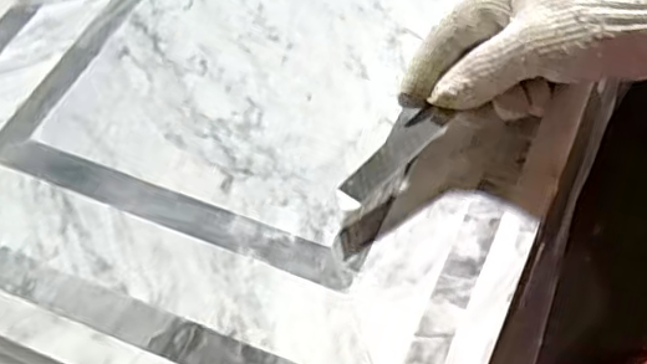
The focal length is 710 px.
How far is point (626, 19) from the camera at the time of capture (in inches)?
12.38

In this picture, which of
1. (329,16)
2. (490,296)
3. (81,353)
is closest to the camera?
(490,296)

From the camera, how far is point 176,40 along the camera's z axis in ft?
1.584

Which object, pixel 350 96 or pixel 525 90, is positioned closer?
pixel 525 90

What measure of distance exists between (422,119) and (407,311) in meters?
0.100

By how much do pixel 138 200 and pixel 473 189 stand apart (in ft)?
0.611

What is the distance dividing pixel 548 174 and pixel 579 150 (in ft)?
0.084

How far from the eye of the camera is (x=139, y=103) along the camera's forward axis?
463 millimetres

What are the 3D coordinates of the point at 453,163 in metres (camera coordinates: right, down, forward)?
(0.074, -0.010, 0.398)

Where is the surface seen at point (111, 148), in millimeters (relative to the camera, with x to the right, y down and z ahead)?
(-118, -21, 452)

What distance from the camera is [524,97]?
36.4 centimetres

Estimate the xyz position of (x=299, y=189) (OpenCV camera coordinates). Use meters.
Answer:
(-0.011, 0.004, 0.412)

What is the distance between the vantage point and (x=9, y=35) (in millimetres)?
512

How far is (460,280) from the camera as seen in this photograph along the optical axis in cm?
36.5

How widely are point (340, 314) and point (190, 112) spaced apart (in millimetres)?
161

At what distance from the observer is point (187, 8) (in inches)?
19.48

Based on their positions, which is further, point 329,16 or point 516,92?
point 329,16

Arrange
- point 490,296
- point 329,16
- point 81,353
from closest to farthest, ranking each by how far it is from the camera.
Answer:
point 490,296 < point 81,353 < point 329,16

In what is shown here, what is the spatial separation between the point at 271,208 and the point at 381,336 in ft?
0.314

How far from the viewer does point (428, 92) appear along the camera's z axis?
374 millimetres

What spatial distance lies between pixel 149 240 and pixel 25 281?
2.53 inches

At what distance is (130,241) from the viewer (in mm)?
420

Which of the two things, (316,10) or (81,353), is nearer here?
(81,353)
